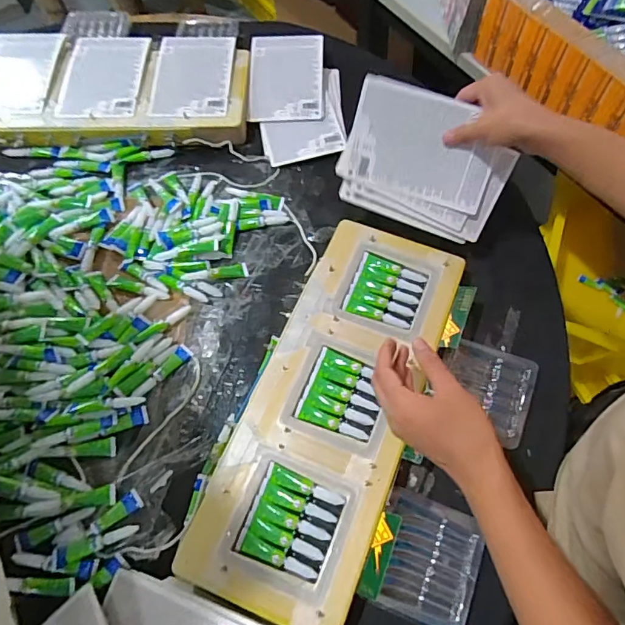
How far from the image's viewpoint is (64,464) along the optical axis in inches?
21.14

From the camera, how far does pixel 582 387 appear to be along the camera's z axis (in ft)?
3.296

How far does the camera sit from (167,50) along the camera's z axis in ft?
2.420

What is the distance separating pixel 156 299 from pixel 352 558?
37.0 centimetres

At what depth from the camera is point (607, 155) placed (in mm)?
419

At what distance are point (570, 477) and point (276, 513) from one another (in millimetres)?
287

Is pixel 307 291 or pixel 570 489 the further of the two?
pixel 307 291

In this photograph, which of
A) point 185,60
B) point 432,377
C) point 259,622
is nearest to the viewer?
point 432,377

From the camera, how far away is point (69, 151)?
72.2 cm

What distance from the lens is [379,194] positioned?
22.40 inches

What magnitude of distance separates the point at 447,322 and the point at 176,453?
33.6 cm

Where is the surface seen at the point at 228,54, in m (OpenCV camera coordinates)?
(-0.126, -0.398, 0.729)

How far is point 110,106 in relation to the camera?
2.347 feet

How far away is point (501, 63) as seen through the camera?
2.284 feet

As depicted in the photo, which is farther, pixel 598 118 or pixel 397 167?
pixel 598 118

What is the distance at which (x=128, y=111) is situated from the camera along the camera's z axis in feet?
2.330

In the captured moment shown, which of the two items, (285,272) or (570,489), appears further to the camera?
(285,272)

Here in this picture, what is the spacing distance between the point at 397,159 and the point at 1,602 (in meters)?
0.540

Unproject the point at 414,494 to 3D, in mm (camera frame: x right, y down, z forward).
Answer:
(106, 187, 485)

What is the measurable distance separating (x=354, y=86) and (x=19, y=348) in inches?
24.38

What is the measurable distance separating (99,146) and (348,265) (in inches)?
16.61

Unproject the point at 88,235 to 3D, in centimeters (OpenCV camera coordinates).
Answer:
(-29.5, -10.3, 65.3)

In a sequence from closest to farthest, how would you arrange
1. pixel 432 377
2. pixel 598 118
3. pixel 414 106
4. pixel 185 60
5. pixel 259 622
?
pixel 432 377, pixel 259 622, pixel 414 106, pixel 598 118, pixel 185 60
